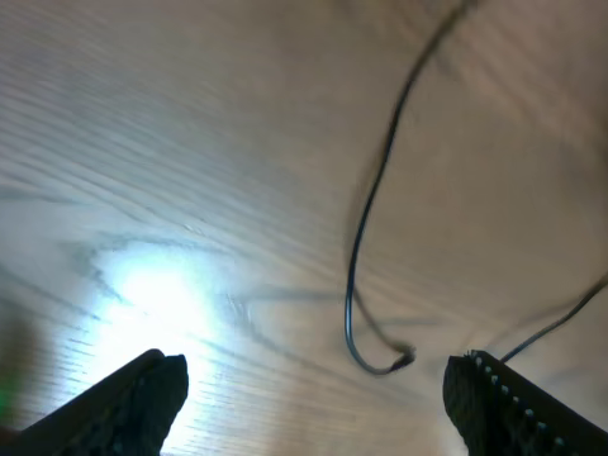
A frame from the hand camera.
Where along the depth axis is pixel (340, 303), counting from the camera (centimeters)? About 33.2 cm
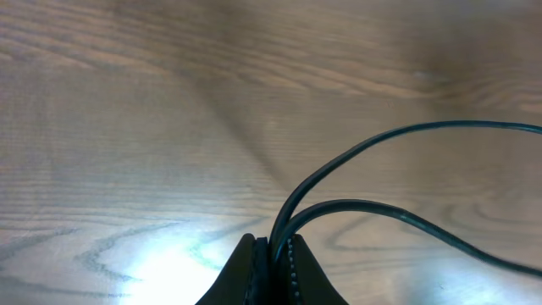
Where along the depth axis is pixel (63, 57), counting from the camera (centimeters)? About 30.1 cm
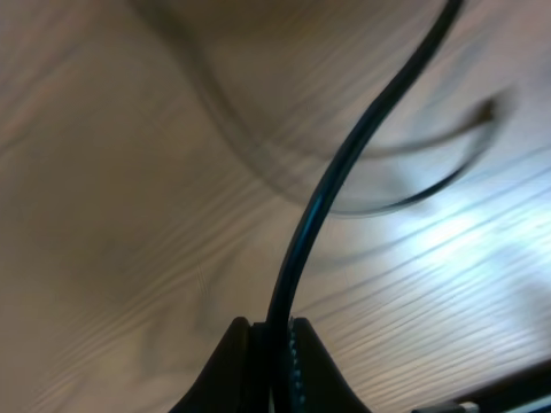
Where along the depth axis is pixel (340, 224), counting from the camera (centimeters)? About 25.5 cm
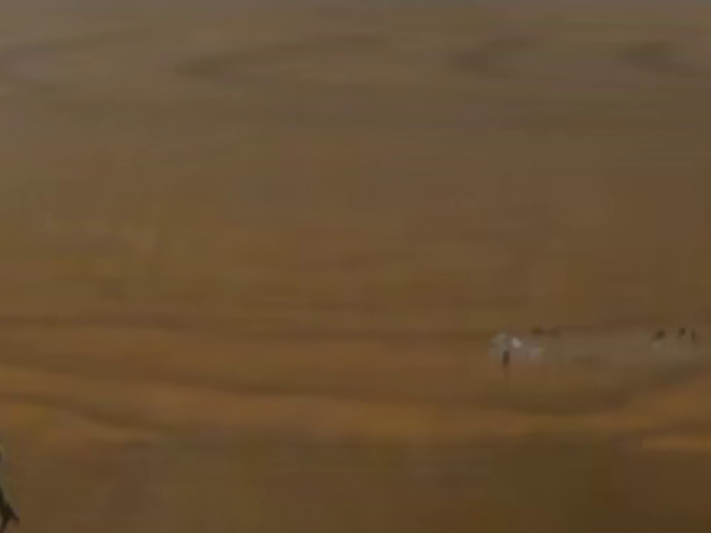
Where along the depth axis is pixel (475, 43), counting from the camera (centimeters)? About 52.5 cm
